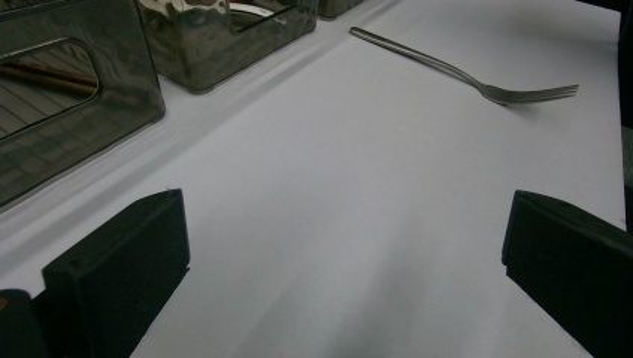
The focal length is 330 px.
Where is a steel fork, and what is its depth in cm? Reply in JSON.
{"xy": [499, 94], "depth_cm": 25.5}
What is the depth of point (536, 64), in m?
0.31
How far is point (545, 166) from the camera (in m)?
0.21
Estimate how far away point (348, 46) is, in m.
0.29
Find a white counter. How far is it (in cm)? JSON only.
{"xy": [359, 185], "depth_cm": 18.6}
